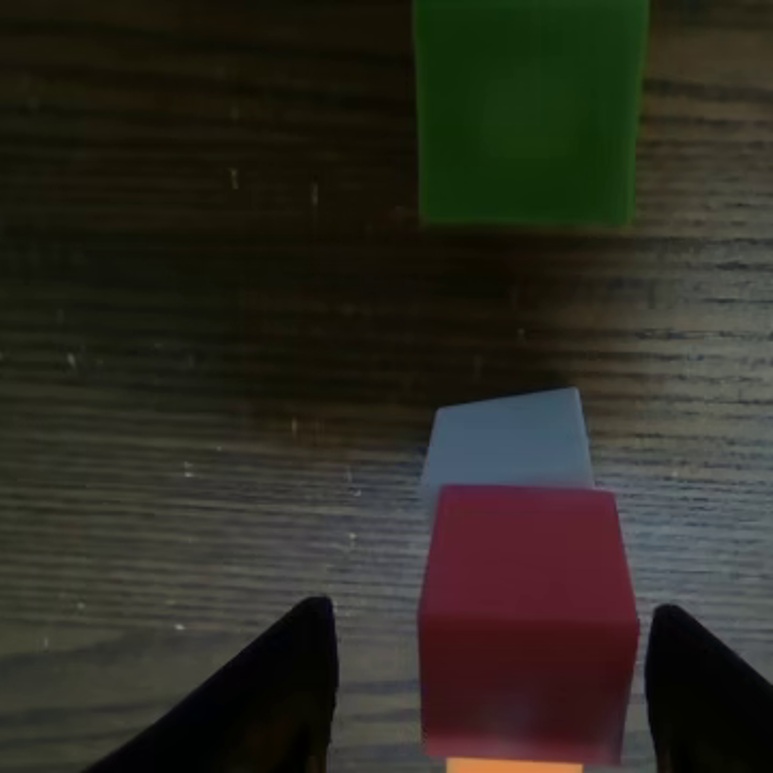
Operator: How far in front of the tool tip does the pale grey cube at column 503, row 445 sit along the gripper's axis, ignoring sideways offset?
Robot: Around 2.6 centimetres to go.
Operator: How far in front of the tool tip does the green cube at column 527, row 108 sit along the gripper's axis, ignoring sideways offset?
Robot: Around 1.4 centimetres to go.
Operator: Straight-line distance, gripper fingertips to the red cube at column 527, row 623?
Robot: 2.0 centimetres in a straight line.
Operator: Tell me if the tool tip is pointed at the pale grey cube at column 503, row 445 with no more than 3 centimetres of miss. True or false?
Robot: True.
